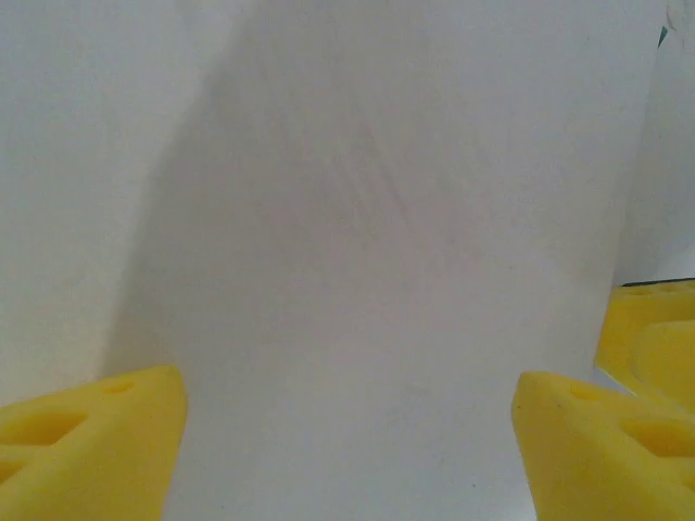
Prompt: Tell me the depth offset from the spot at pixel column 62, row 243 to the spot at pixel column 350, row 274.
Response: 3 cm.

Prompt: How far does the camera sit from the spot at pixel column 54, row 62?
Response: 7 cm.

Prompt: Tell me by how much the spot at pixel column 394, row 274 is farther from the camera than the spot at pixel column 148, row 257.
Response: 3 cm.

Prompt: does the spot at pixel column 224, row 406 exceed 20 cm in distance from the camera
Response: No.

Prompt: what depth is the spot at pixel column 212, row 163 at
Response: 9 cm.

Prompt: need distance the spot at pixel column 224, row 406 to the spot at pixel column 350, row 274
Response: 4 cm.

